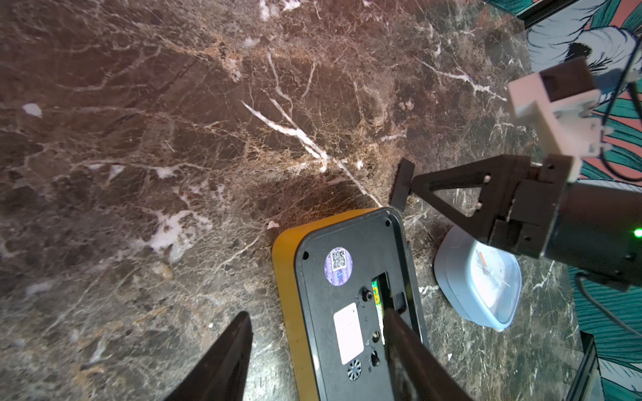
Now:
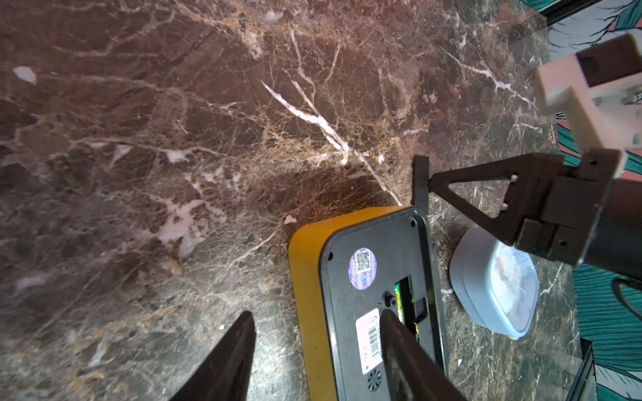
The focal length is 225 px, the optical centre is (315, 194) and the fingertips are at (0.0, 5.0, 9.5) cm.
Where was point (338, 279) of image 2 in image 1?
[315, 276]
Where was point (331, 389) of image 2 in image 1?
[312, 379]
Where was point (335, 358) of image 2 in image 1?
[313, 349]
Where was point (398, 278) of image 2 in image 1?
[374, 274]
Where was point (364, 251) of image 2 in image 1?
[340, 250]
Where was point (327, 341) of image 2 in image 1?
[305, 333]
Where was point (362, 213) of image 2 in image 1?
[339, 216]
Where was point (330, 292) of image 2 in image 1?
[305, 288]
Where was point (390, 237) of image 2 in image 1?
[364, 236]
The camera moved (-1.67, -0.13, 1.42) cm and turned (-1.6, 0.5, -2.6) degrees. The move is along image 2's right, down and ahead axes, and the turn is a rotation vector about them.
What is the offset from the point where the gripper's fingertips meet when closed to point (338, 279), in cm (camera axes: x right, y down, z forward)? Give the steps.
Match in image 1: (315, 276)
Lens distortion: small
With the camera's turn undone = (315, 276) rotated by (1.6, -0.5, 2.6) degrees = (310, 269)
Shift in x = 310 - 338 = -28 px
Pixels from centre = 310 - 315 = -5 px
Depth = (focal length · move right - pixels from centre · move ahead) / shift = (225 · (-1.67) - (-5) · 1.42) / (-28) = (-375.75 - (-7.1)) / (-28) = -368.65 / (-28) = 13.2 cm
Right of the camera ≈ 1.4 cm
Down from the camera ≈ 4.7 cm
Offset = (right, down, depth) - fingertips = (1.4, 4.7, 13.2) - (0.0, 5.0, 9.5) = (1.4, -0.3, 3.7) cm
Would closing now pinch that exact spot? no
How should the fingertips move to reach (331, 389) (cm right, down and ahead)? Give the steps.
Match in image 1: (312, 379)
Lens distortion: small
With the camera's turn undone = (312, 379) rotated by (1.6, -0.5, 2.6) degrees = (302, 368)
Shift in x = 302 - 331 = -29 px
Pixels from centre = 302 - 315 = -13 px
Depth = (focal length · move right - pixels from centre · move ahead) / shift = (225 · (-1.67) - (-13) · 1.42) / (-29) = (-375.75 - (-18.46)) / (-29) = -357.29 / (-29) = 12.3 cm
Right of the camera ≈ 0.9 cm
Down from the camera ≈ 10.0 cm
Offset = (right, down, depth) - fingertips = (0.9, 10.0, 12.3) - (0.0, 5.0, 9.5) = (0.9, 5.0, 2.8) cm
Would closing now pinch that exact spot? no
